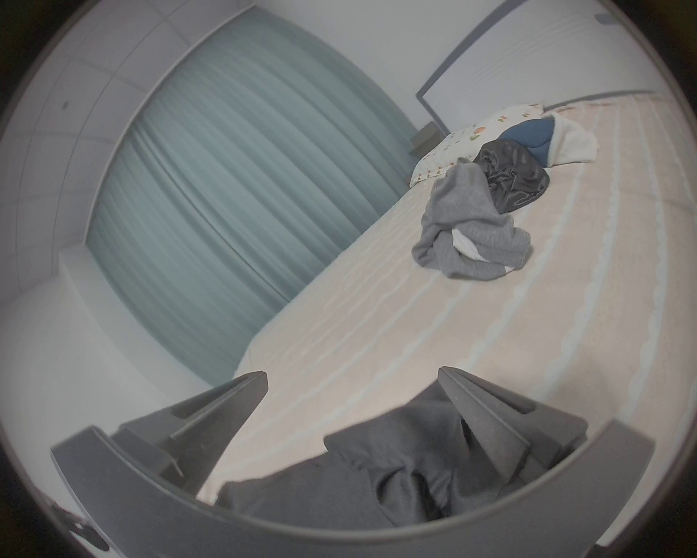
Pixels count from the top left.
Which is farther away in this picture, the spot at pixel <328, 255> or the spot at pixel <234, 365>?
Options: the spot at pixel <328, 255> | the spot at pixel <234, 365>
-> the spot at pixel <234, 365>
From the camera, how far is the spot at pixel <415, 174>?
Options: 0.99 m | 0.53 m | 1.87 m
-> 0.99 m
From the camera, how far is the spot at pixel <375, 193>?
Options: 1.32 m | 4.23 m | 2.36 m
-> 1.32 m
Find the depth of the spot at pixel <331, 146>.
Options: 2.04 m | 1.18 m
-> 1.18 m
